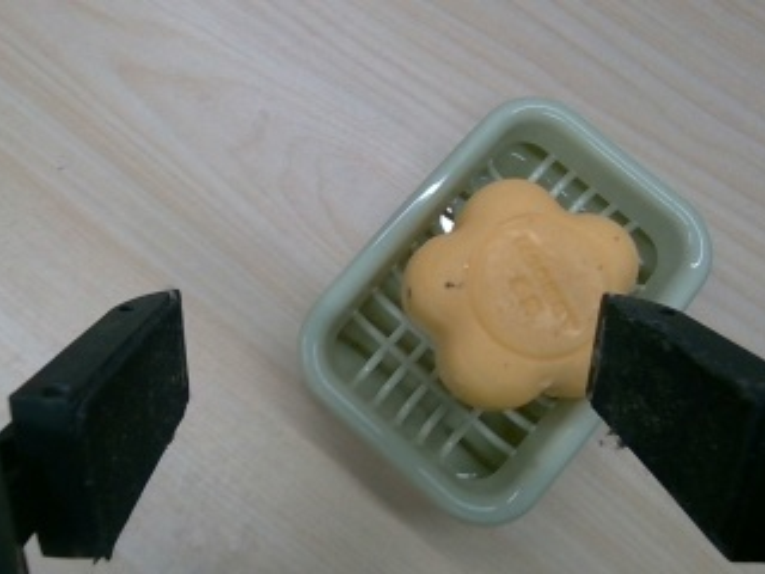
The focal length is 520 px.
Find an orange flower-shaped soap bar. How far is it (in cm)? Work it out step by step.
Location: (508, 281)
Opposite edges: (461, 401), (557, 203)
Size in pixels = √((557 - 461)² + (401 - 203)²) = 220 px
True size ≈ 6.0 cm
Distance from the camera = focal length × true size / size in pixels = 520 × 6.0 / 220 = 14.2 cm
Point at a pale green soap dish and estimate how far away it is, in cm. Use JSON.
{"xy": [484, 460], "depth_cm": 16.6}
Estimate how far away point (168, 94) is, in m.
0.203
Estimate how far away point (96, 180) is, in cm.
19.6
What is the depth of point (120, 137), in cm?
19.9
